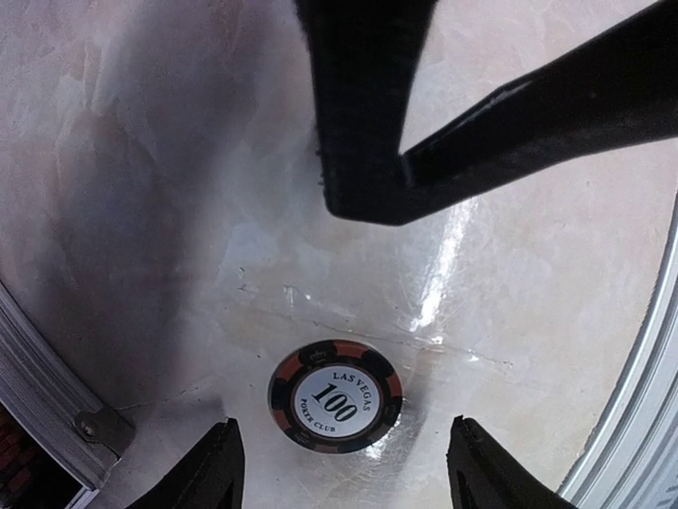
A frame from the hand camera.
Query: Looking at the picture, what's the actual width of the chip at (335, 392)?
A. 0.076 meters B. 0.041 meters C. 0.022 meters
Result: B.
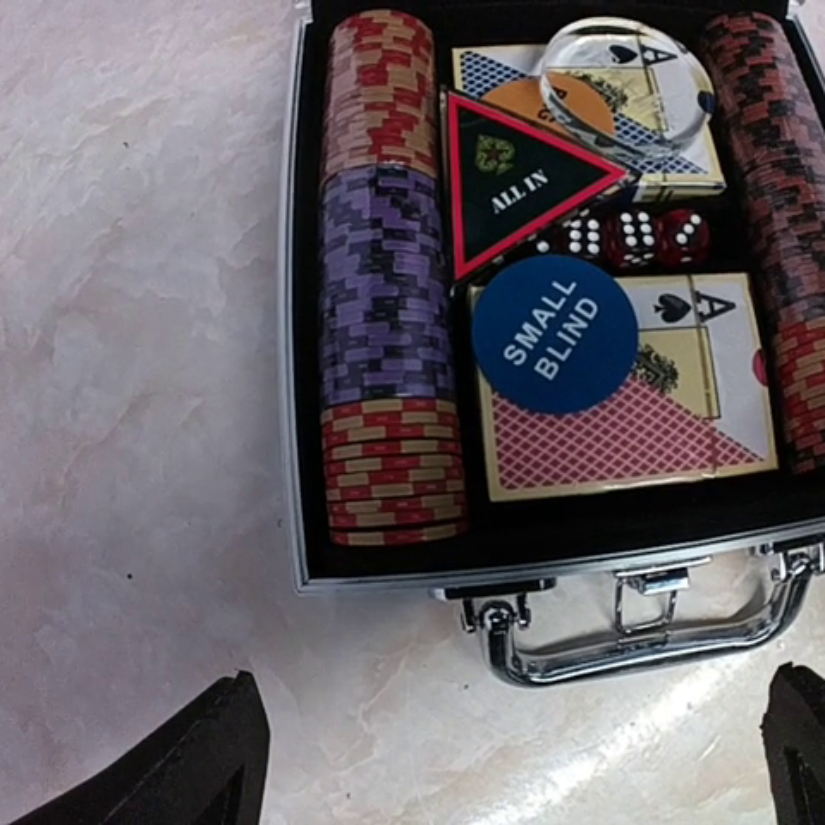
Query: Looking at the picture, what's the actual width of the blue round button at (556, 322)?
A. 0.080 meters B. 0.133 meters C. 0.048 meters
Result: C.
